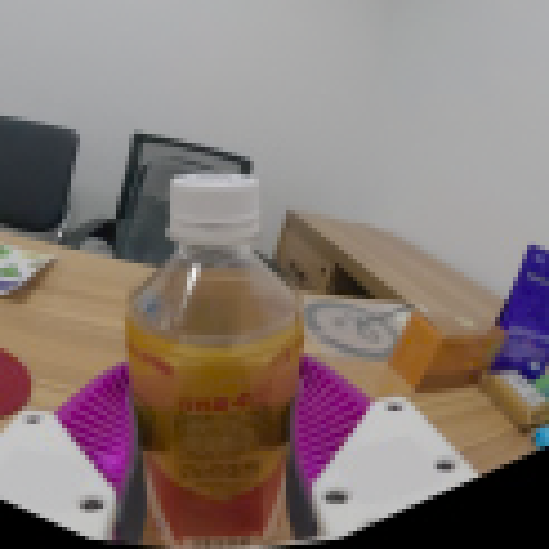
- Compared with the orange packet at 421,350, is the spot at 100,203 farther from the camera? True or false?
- True.
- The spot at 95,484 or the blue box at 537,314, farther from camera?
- The blue box at 537,314.
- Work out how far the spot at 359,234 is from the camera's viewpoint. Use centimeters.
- 132.4 centimeters.
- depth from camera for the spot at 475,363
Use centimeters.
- 45.1 centimeters.
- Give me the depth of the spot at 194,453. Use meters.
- 0.111 meters.
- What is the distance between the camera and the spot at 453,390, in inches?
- 17.6 inches.
